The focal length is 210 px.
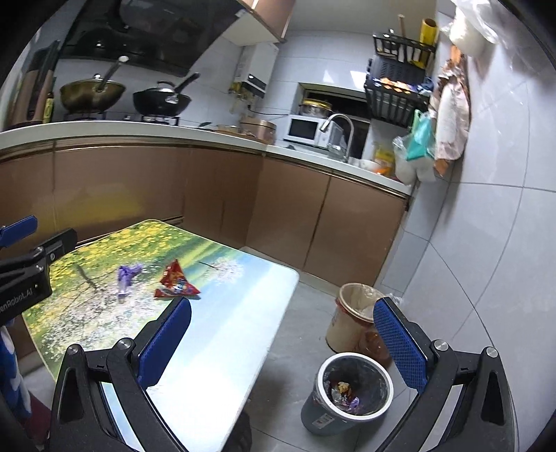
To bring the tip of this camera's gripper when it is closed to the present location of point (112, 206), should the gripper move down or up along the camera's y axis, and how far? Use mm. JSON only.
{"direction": "up", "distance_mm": 140}

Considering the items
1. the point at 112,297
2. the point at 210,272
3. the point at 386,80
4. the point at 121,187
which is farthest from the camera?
the point at 386,80

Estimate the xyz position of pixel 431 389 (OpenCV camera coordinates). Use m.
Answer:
(0.046, 0.048, 0.041)

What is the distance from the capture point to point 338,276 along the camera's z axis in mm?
1281

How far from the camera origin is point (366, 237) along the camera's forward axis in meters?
1.15

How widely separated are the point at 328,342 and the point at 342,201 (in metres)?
0.76

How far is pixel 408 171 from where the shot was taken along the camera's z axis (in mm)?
827

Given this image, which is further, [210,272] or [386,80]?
[386,80]

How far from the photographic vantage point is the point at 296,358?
82.7 cm

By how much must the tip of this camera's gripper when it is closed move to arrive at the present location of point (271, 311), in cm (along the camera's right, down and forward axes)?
(-2.5, 12.1, 30.7)

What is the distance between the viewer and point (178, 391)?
21.5 centimetres

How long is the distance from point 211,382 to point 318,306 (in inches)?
40.78

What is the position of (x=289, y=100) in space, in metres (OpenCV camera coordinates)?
(0.068, -1.225, 1.644)

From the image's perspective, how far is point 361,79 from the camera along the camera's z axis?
53.18 inches

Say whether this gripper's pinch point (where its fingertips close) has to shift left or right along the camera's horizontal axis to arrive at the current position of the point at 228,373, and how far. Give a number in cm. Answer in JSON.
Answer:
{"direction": "left", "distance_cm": 8.3}

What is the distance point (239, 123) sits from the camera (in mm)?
1702

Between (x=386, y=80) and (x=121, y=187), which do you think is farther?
(x=386, y=80)

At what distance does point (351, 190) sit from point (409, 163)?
0.38m

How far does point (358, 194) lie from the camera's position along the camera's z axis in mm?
1112

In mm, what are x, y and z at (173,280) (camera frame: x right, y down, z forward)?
(-224, 90, 393)

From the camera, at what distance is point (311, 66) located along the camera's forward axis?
147.4 centimetres

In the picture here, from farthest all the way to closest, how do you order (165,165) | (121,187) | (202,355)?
1. (165,165)
2. (121,187)
3. (202,355)

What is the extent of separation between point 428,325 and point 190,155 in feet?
3.56

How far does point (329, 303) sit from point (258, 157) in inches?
39.29

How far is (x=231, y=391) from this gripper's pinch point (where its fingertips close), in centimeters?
23.1

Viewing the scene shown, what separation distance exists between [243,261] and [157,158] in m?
0.50

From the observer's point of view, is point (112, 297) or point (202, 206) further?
point (202, 206)
